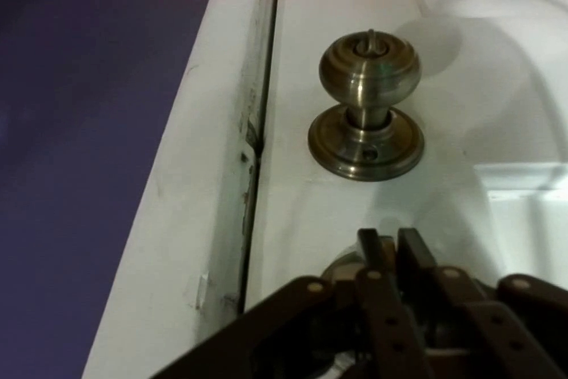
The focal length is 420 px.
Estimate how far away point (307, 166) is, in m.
0.240
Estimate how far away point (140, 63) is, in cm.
30.4
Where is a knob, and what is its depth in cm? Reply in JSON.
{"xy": [364, 136], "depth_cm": 23.5}
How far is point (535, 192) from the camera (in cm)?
24.9
